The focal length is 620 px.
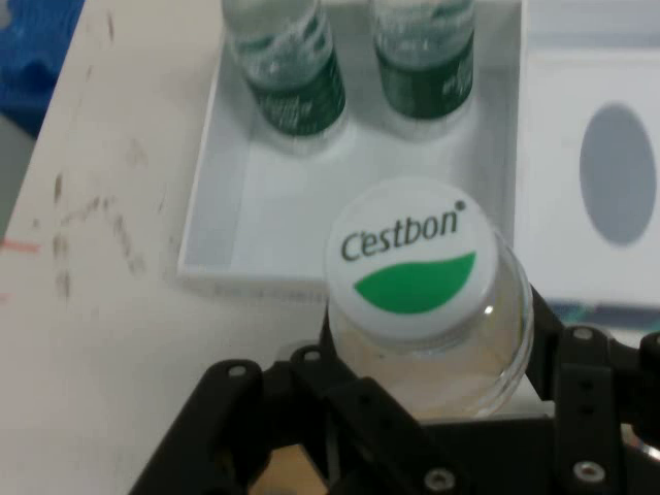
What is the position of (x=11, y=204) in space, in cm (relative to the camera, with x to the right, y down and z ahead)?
(-35.1, -4.6, 69.4)

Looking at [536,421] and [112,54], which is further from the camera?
[112,54]

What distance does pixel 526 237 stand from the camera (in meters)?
0.346

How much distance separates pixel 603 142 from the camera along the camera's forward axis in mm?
355

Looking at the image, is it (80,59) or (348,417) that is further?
(80,59)

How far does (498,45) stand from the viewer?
1.397 ft

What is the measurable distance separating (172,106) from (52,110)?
0.342 ft

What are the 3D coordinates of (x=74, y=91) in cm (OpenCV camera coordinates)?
(-21.1, -12.9, 52.0)

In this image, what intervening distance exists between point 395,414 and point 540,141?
0.290 meters

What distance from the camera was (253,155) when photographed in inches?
18.40

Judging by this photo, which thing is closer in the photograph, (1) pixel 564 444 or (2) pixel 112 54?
(1) pixel 564 444

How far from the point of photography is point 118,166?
0.489 meters

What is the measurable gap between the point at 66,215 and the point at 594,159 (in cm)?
37.4

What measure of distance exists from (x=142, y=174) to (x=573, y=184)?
12.24 inches

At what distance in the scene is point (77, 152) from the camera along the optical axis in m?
0.499

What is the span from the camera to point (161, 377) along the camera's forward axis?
42.7 cm

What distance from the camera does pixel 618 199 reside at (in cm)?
34.2

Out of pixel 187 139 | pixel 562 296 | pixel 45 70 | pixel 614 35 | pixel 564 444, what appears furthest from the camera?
pixel 45 70

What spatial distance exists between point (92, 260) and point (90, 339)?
0.060 meters

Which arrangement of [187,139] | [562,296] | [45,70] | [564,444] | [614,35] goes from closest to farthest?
1. [564,444]
2. [562,296]
3. [614,35]
4. [187,139]
5. [45,70]

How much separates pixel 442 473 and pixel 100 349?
393 mm

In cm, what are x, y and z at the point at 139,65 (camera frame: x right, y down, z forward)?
(-15.7, -15.0, 51.8)

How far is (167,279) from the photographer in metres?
0.451
